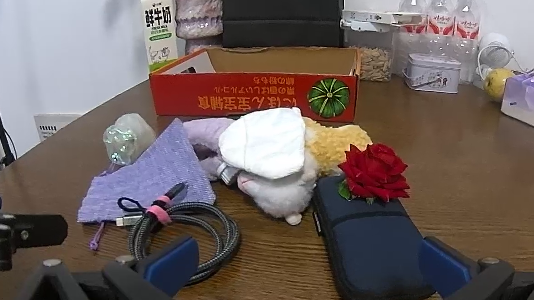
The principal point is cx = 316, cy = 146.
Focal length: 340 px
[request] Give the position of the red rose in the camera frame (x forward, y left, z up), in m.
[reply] (0.255, -0.049, -0.008)
